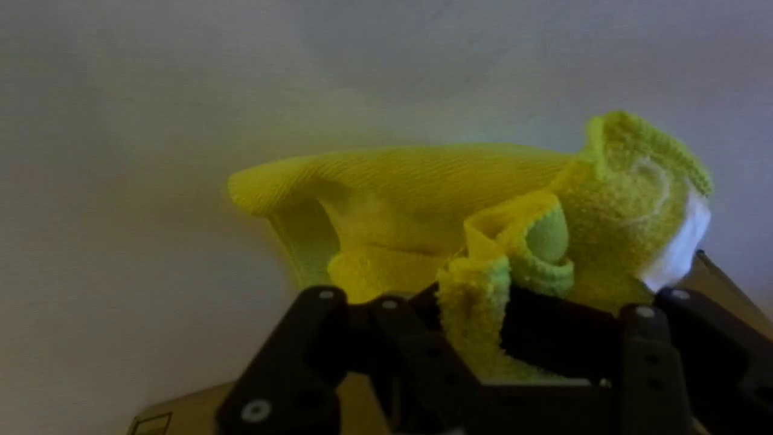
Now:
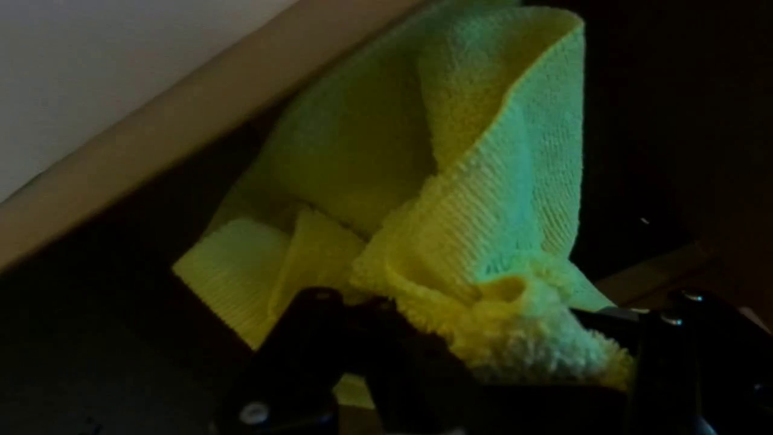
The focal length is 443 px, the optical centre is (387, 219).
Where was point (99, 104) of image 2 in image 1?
[194, 373]
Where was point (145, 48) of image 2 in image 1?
[250, 344]
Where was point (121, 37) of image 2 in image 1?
[230, 336]
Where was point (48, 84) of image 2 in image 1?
[149, 359]
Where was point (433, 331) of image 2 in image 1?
on the gripper
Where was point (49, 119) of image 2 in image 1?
[142, 379]
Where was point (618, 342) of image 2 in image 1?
on the gripper
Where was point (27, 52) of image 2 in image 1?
[136, 339]
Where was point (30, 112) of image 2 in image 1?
[126, 373]
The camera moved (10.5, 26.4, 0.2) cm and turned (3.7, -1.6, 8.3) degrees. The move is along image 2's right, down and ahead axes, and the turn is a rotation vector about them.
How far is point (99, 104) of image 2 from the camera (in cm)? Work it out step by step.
Same point in image 1: (194, 373)
Lens distortion: small
Corrected for the turn = (194, 373) rotated by (-3.7, 1.6, -8.3) degrees = (230, 430)
Disparity in y = 430 - 104 = 326 px
Pixels from centre = 430 - 219 = 211 px
Depth = (focal length * move down - pixels from centre * move ahead) / disparity = (443 * 26.4 - 211 * 0.2) / 326 = (11695.2 - 42.2) / 326 = 11653 / 326 = 35.7 cm
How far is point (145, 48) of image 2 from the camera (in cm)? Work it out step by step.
Same point in image 1: (250, 344)
Lens distortion: small
Corrected for the turn = (250, 344) rotated by (-3.7, 1.6, -8.3) degrees = (282, 392)
Disparity in y = 392 - 48 = 344 px
Pixels from centre = 392 - 219 = 173 px
Depth = (focal length * move down - pixels from centre * move ahead) / disparity = (443 * 26.4 - 173 * 0.2) / 344 = (11695.2 - 34.6) / 344 = 11660.6 / 344 = 33.9 cm
